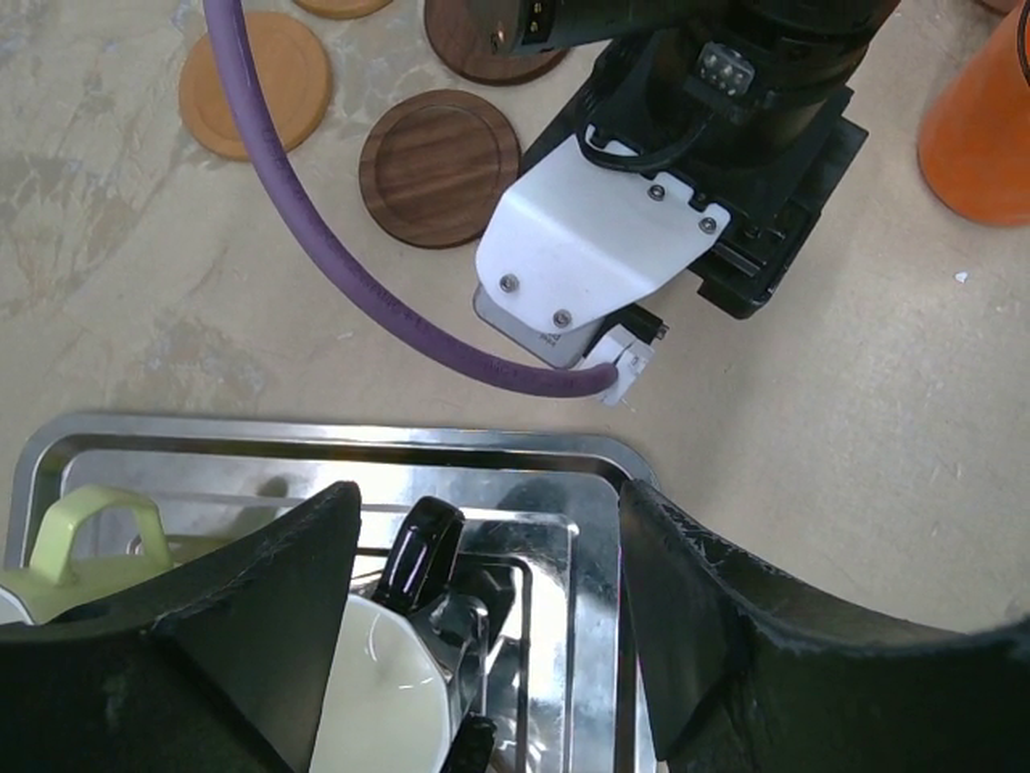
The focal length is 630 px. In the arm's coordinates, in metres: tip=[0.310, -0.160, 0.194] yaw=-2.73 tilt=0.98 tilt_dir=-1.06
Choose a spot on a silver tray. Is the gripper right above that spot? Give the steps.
Silver tray: pixel (538, 495)
Spot straight below the gripper: (552, 489)
Offset right in the picture ≈ -0.008 m
Offset up in the picture ≈ -0.003 m
Picture right, in the arm's axes = (cos(yaw), sin(yaw)) = (cos(-2.73), sin(-2.73)) = (-0.916, -0.400)
Picture up, in the arm's axes = (-sin(yaw), cos(yaw)) = (0.400, -0.916)
Move = offset right * picture right + offset up * picture up = -0.008 * (-0.916, -0.400) + (-0.003) * (0.400, -0.916) = (0.006, 0.006) m
Goal = tip + move = (0.310, -0.160) + (0.006, 0.006) = (0.316, -0.154) m
Distance to move = sqrt(0.006^2 + 0.006^2) = 0.008 m
Lined up (within 0.02 m)? 0.008 < 0.02, so yes
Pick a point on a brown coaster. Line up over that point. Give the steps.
Brown coaster: pixel (441, 157)
Spot straight below the gripper: (552, 489)
Offset right in the picture ≈ -0.058 m
Offset up in the picture ≈ 0.178 m
Picture right, in the arm's axes = (cos(yaw), sin(yaw)) = (cos(-2.73), sin(-2.73)) = (-0.916, -0.400)
Picture up, in the arm's axes = (-sin(yaw), cos(yaw)) = (0.400, -0.916)
Move = offset right * picture right + offset up * picture up = -0.058 * (-0.916, -0.400) + 0.178 * (0.400, -0.916) = (0.124, -0.140) m
Goal = tip + move = (0.310, -0.160) + (0.124, -0.140) = (0.434, -0.300) m
Distance to move = sqrt(0.124^2 + (-0.140)^2) = 0.187 m
Lined up before the move (within 0.02 m)? 0.187 >= 0.02, so no
